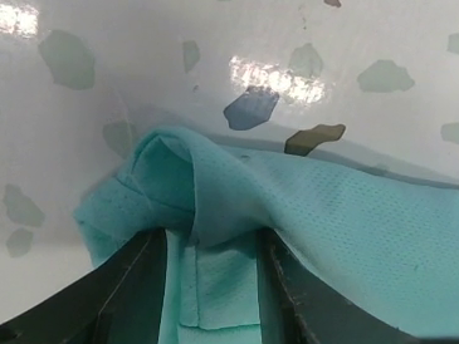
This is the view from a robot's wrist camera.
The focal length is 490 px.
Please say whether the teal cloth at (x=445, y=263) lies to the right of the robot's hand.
yes
